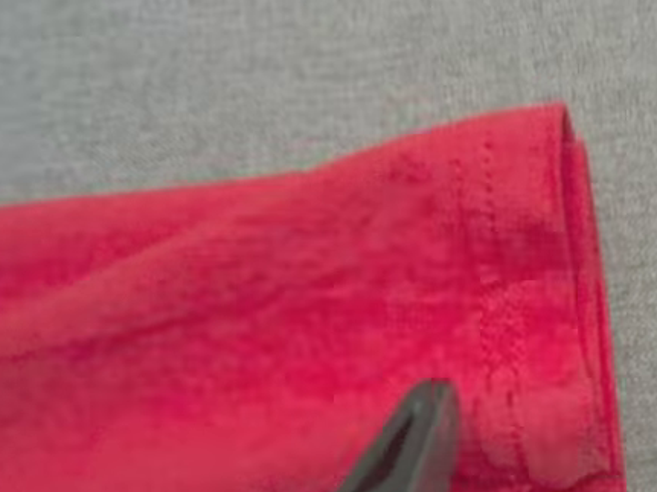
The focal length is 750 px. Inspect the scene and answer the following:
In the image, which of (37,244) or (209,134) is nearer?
(37,244)

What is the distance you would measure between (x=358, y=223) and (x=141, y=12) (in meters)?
0.10

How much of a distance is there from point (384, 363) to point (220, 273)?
1.23 inches

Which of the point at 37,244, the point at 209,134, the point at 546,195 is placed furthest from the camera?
the point at 209,134

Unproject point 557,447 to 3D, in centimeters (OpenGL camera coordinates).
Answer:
(3.5, -3.1, -11.3)

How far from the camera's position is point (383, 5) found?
188 mm

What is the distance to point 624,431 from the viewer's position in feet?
0.41

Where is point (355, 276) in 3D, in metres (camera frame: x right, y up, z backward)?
(0.005, -0.005, -0.132)

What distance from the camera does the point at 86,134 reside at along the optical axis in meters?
0.19

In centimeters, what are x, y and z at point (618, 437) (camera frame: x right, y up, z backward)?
(4.9, -3.3, -12.2)

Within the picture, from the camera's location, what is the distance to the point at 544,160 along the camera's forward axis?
0.12 metres

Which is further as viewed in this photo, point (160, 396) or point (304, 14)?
point (304, 14)

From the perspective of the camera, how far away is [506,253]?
0.406 feet

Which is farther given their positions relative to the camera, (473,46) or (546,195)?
(473,46)

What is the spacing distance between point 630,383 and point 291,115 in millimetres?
95

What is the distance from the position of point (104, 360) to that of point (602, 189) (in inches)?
3.79

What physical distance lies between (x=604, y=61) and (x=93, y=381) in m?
0.12

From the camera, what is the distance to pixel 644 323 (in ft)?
0.44

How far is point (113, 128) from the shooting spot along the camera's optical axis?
192 mm

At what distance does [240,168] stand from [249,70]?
0.03 meters

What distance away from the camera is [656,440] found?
0.12 metres

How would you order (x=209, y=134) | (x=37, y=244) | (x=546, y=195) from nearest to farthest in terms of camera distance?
1. (x=546, y=195)
2. (x=37, y=244)
3. (x=209, y=134)

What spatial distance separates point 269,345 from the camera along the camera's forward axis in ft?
0.44
